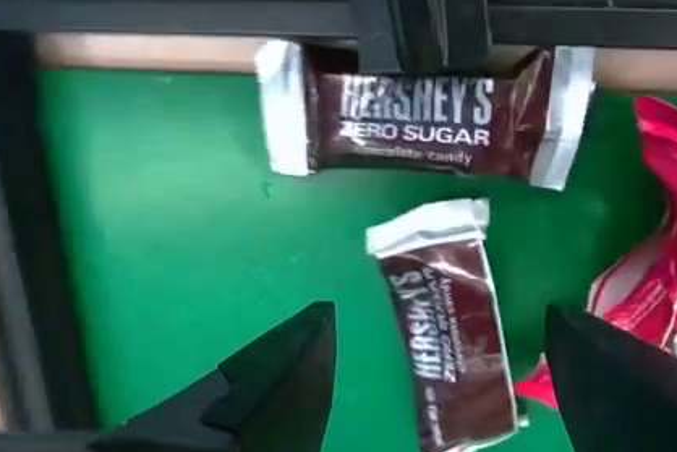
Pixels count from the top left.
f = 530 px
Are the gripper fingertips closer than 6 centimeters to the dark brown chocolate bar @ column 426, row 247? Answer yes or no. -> Yes.
